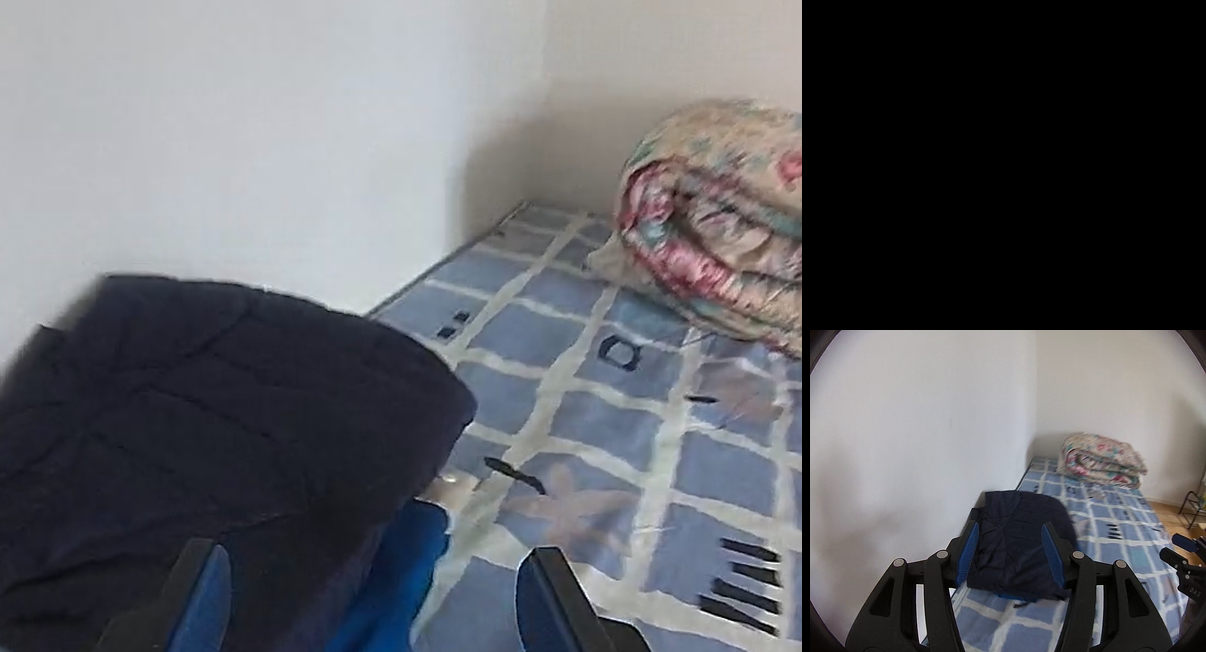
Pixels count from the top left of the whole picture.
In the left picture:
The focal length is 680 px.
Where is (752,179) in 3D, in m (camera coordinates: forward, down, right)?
(0.826, -0.205, 0.481)

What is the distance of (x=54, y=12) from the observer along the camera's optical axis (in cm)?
39.4

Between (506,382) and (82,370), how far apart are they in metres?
0.492

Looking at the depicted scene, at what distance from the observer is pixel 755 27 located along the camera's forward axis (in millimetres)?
1193

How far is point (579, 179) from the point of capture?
4.781ft

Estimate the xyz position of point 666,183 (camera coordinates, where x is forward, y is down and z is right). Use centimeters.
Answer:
(88.8, -20.3, 37.3)

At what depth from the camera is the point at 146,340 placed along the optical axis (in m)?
0.448

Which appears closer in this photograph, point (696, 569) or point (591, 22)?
point (696, 569)

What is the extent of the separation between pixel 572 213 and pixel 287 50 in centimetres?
88.9

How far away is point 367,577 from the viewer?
1.235 ft

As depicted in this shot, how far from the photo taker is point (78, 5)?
41.1cm

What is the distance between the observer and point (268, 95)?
64.5cm

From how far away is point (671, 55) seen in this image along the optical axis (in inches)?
50.76

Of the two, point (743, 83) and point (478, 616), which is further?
point (743, 83)

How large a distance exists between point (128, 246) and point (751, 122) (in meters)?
0.917

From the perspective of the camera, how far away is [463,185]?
1163 millimetres

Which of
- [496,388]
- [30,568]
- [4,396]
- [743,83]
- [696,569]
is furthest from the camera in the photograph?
[743,83]

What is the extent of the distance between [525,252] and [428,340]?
0.391m

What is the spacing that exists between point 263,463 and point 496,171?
1010 millimetres

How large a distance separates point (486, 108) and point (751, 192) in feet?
1.676

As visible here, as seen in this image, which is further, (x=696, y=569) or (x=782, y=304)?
(x=782, y=304)

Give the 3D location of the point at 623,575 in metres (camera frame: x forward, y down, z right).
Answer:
(0.524, 0.207, 0.190)

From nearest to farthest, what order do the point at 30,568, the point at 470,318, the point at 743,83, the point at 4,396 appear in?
the point at 30,568
the point at 4,396
the point at 470,318
the point at 743,83
